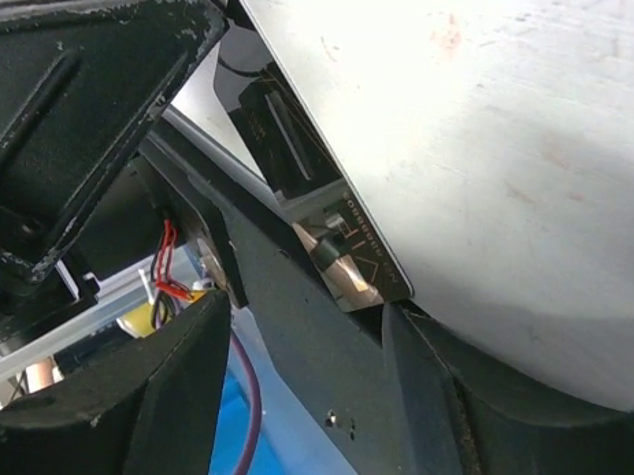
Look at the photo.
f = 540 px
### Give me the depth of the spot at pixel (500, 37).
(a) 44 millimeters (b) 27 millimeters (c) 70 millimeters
c

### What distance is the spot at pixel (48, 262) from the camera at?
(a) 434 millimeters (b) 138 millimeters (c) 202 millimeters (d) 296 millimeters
b

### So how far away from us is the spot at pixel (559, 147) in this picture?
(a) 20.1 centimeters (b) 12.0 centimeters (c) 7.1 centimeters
c

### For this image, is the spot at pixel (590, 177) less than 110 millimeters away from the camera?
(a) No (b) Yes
b

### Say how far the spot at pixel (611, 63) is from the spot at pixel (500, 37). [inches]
0.6 inches.

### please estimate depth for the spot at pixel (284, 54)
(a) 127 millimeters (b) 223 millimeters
a

